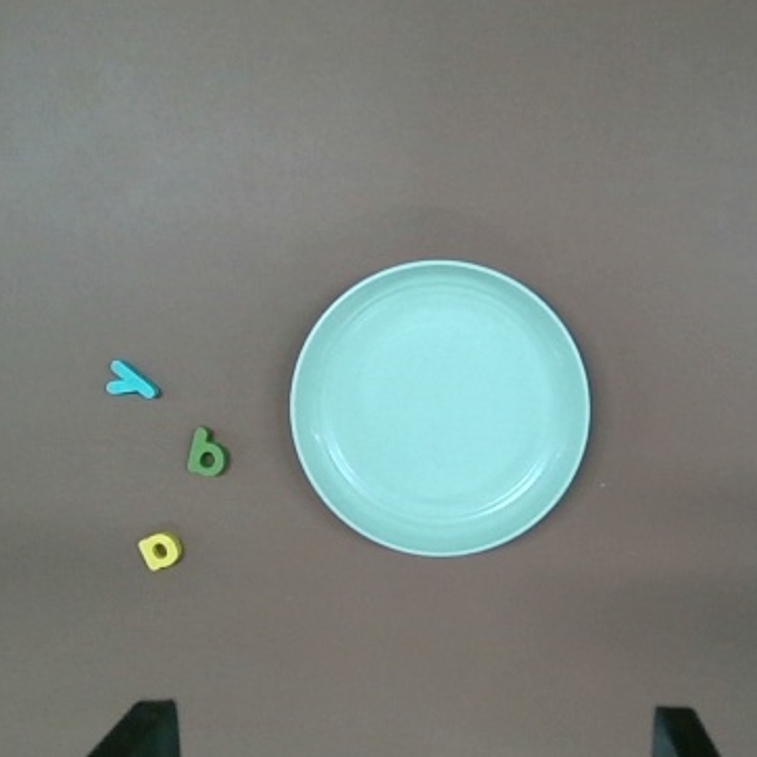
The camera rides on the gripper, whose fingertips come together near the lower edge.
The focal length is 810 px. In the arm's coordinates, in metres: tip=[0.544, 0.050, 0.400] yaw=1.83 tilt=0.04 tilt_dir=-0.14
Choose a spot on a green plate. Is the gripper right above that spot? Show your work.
Green plate: at (441, 407)
Going straight down, the gripper lands at: (463, 430)
Offset right in the image ≈ -0.016 m
Offset up in the image ≈ 0.016 m
Image right, in the arm's axes = (cos(yaw), sin(yaw)) = (cos(1.83), sin(1.83)) = (-0.256, 0.967)
Image up, in the arm's axes = (-sin(yaw), cos(yaw)) = (-0.967, -0.256)
Move = offset right × image right + offset up × image up = -0.016 × (-0.256, 0.967) + 0.016 × (-0.967, -0.256) = (-0.011, -0.020) m
Target = tip + move = (0.544, 0.050) + (-0.011, -0.020) = (0.533, 0.030) m
Distance to move = √((-0.011)² + (-0.020)²) = 0.023 m
Lined up (within 0.02 m)? 0.023 ≥ 0.02, so no
